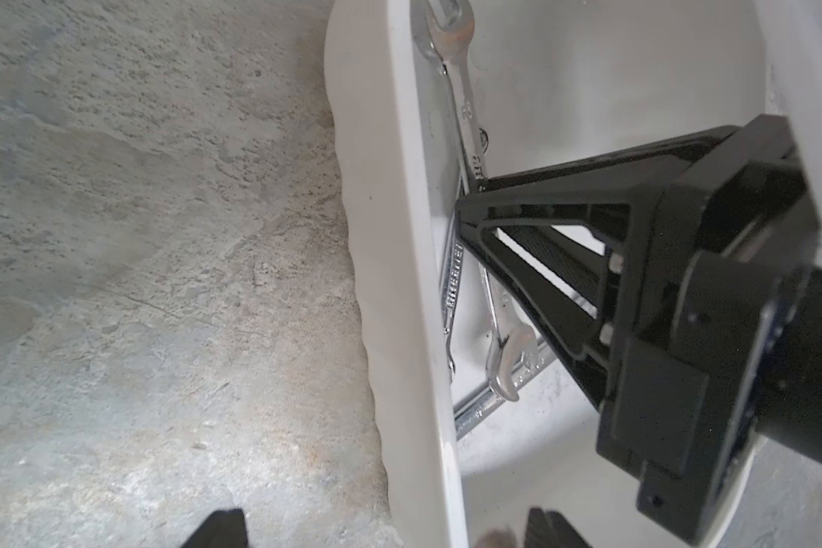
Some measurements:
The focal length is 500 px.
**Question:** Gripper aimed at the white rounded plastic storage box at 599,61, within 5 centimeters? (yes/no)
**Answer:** no

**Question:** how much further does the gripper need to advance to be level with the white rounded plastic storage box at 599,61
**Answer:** 16.0 centimeters

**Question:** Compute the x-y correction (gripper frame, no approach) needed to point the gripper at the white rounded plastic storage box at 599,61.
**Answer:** right 8.8 centimeters / up 5.3 centimeters

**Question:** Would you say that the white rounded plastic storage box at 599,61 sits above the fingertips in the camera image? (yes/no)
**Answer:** yes

